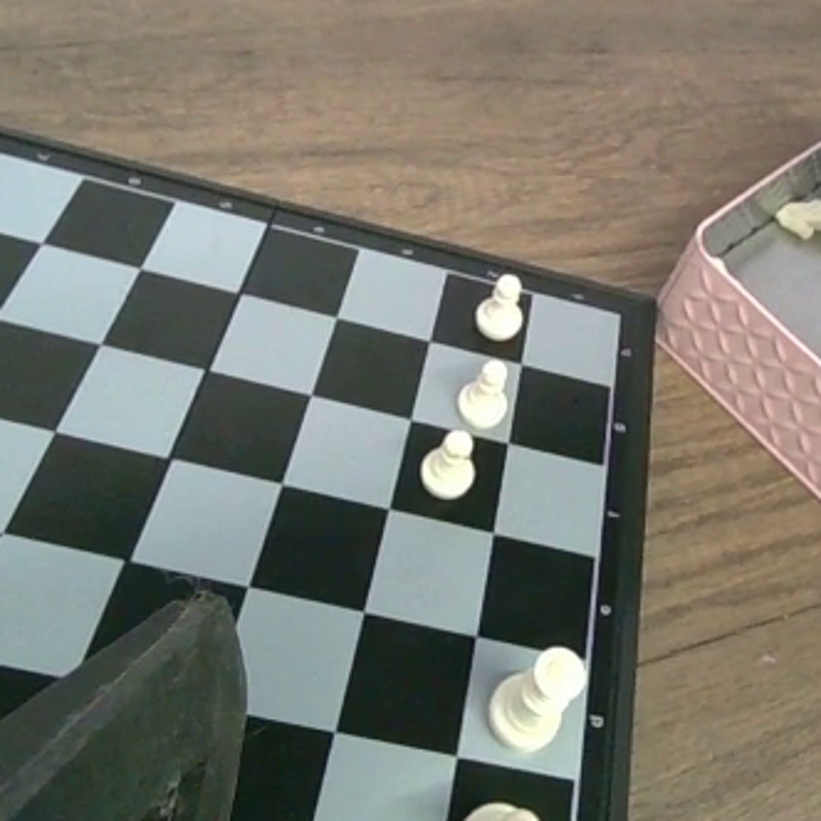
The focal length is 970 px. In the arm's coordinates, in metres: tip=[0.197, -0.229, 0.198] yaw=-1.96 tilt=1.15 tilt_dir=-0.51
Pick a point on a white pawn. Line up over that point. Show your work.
White pawn: pixel (527, 708)
Spot straight below the gripper: below the picture
Gap right in the picture ≈ 0.034 m
Gap up in the picture ≈ 0.044 m
Picture right, in the arm's axes = (cos(yaw), sin(yaw)) = (cos(-1.96), sin(-1.96)) = (-0.379, -0.925)
Picture up, in the arm's axes = (-sin(yaw), cos(yaw)) = (0.925, -0.379)
Move = gap right * picture right + gap up * picture up = 0.034 * (-0.379, -0.925) + 0.044 * (0.925, -0.379) = (0.028, -0.048) m
Goal = tip + move = (0.197, -0.229) + (0.028, -0.048) = (0.225, -0.277) m
Distance to move = sqrt(0.028^2 + (-0.048)^2) = 0.056 m
Lined up already (within 0.02 m)? 0.056 >= 0.02, so no
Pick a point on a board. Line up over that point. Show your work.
Board: pixel (72, 391)
Spot straight below the gripper: below the picture
Gap right in the picture ≈ -0.100 m
Gap up in the picture ≈ 0.127 m
Picture right, in the arm's axes = (cos(yaw), sin(yaw)) = (cos(-1.96), sin(-1.96)) = (-0.379, -0.925)
Picture up, in the arm's axes = (-sin(yaw), cos(yaw)) = (0.925, -0.379)
Move = gap right * picture right + gap up * picture up = -0.100 * (-0.379, -0.925) + 0.127 * (0.925, -0.379) = (0.155, 0.044) m
Goal = tip + move = (0.197, -0.229) + (0.155, 0.044) = (0.352, -0.185) m
Distance to move = sqrt(0.155^2 + 0.044^2) = 0.161 m
Lined up already (within 0.02 m)? 0.161 >= 0.02, so no
